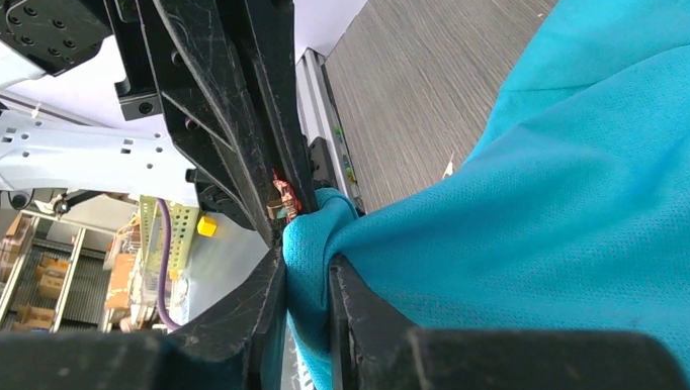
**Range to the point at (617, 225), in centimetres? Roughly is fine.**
19cm

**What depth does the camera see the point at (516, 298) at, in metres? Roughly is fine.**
0.17m

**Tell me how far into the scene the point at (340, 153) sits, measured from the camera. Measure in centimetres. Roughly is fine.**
52cm

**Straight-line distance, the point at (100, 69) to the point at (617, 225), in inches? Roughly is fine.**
26in

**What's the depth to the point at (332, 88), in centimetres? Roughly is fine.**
58cm

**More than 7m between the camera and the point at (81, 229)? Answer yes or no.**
No

